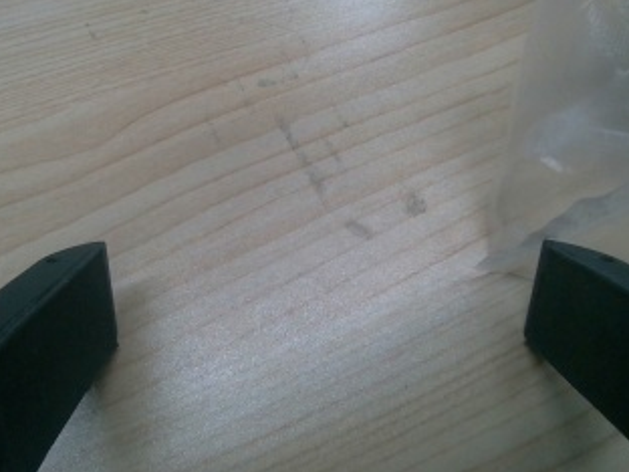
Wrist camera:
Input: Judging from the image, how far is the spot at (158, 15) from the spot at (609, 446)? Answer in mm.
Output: It comes to 175 mm.
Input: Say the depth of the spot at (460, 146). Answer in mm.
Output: Roughly 134 mm from the viewpoint.
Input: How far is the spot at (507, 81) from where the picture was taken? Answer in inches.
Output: It's 5.7 in away.
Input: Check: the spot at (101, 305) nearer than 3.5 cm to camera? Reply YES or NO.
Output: NO
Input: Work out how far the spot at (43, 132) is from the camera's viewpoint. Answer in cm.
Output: 12.3 cm.
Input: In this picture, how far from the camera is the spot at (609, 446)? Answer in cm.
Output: Somewhere near 10.1 cm.
